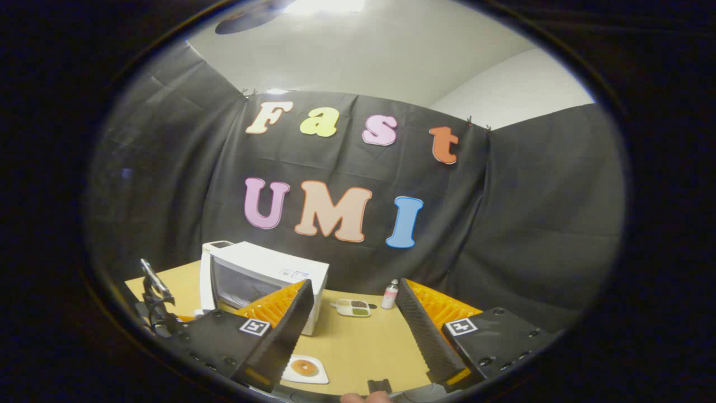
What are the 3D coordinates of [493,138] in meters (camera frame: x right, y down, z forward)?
(0.965, -0.539, 0.942)

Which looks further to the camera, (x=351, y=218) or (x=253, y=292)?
(x=351, y=218)

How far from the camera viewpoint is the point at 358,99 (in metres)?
1.004

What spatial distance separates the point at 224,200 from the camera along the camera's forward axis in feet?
2.607

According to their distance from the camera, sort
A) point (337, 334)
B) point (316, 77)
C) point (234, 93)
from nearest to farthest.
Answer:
1. point (337, 334)
2. point (234, 93)
3. point (316, 77)

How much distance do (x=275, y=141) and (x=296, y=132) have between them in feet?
0.441

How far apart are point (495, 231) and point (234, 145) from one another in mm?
1552

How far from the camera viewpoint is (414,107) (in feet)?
3.321

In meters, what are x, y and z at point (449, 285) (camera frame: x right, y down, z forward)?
(0.566, 0.566, 0.917)

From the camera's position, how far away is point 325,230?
932mm

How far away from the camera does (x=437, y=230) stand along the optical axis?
94.8 cm

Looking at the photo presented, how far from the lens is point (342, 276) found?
92.6 centimetres

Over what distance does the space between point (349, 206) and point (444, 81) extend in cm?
229.0

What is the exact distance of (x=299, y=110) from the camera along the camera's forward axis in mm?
910

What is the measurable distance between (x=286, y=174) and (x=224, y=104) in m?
0.783

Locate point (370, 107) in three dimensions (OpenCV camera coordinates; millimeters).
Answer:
(74, -709, 1000)

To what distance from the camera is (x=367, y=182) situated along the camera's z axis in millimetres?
962

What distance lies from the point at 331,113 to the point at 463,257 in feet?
4.165

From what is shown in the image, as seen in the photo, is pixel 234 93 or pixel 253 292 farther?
pixel 234 93

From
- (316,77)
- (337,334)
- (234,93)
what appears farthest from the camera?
(316,77)

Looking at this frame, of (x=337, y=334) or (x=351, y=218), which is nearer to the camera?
(x=337, y=334)

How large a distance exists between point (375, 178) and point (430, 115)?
65.5cm

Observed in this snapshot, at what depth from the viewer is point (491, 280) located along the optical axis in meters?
0.641
